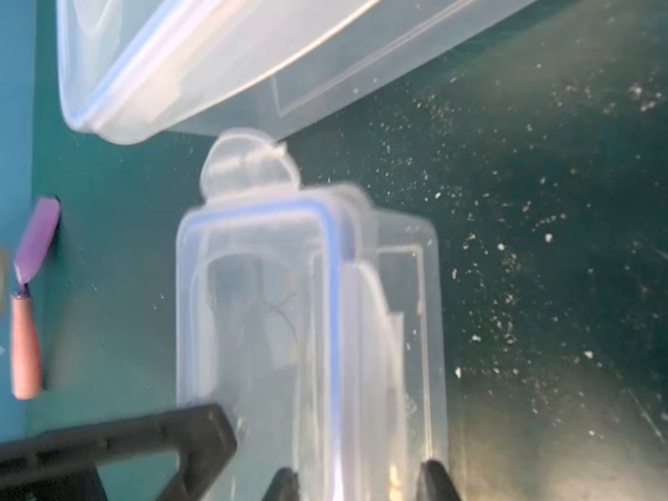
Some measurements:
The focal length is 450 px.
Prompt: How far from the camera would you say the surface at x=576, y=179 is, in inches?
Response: 4.8 inches

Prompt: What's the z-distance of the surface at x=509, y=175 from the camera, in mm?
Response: 135 millimeters

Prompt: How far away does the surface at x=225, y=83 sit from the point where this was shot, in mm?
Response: 120 millimeters

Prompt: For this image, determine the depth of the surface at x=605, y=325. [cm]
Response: 11.6 centimeters

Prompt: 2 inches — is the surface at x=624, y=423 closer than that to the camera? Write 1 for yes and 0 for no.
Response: 0

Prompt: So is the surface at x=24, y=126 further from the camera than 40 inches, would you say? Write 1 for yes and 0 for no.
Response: 0

